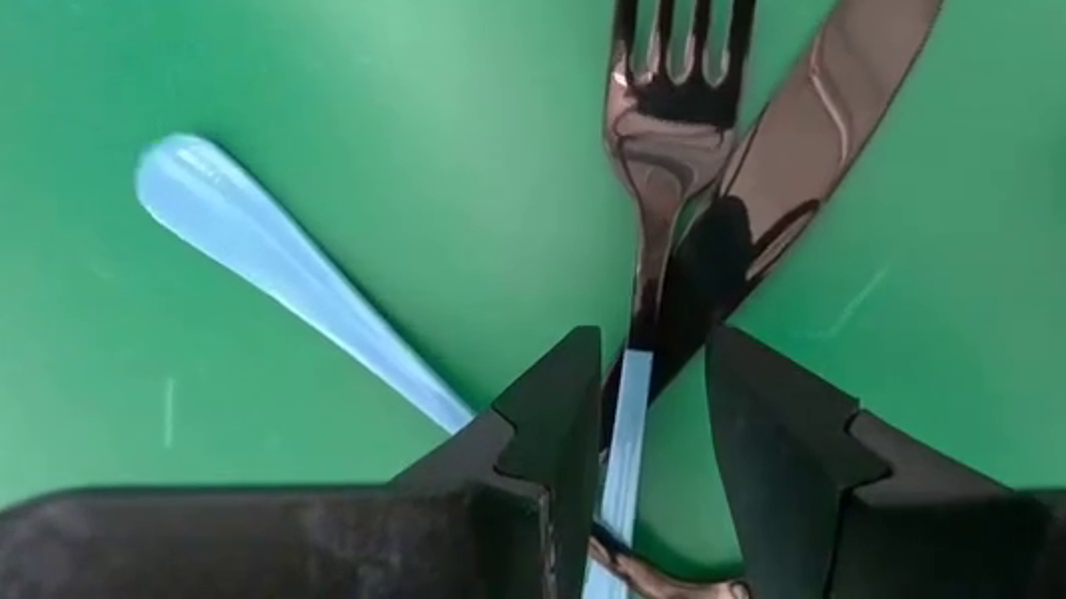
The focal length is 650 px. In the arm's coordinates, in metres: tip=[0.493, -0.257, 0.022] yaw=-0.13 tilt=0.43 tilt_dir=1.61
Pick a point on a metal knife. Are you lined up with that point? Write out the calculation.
Metal knife: pixel (819, 102)
Spot straight below the gripper: (663, 354)
Gap right in the image ≈ 0.027 m
Gap up in the image ≈ 0.045 m
Image right, in the arm's axes = (cos(yaw), sin(yaw)) = (cos(-0.13), sin(-0.13)) = (0.992, -0.130)
Image up, in the arm's axes = (-sin(yaw), cos(yaw)) = (0.130, 0.992)
Move = gap right · image right + gap up · image up = 0.027 · (0.992, -0.130) + 0.045 · (0.130, 0.992) = (0.033, 0.041) m
Target = tip + move = (0.493, -0.257) + (0.033, 0.041) = (0.526, -0.216) m
Length of the move = √(0.033² + 0.041²) = 0.053 m
Lined up (within 0.02 m)? 0.053 ≥ 0.02, so no
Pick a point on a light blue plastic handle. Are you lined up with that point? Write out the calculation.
Light blue plastic handle: pixel (627, 436)
Spot straight below the gripper: (663, 354)
Gap right in the image ≈ -0.007 m
Gap up in the image ≈ -0.014 m
Image right, in the arm's axes = (cos(yaw), sin(yaw)) = (cos(-0.13), sin(-0.13)) = (0.992, -0.130)
Image up, in the arm's axes = (-sin(yaw), cos(yaw)) = (0.130, 0.992)
Move = gap right · image right + gap up · image up = -0.007 · (0.992, -0.130) + (-0.014) · (0.130, 0.992) = (-0.009, -0.013) m
Target = tip + move = (0.493, -0.257) + (-0.009, -0.013) = (0.484, -0.270) m
Length of the move = √((-0.009)² + (-0.013)²) = 0.016 m
Lined up (within 0.02 m)? 0.016 < 0.02, so yes
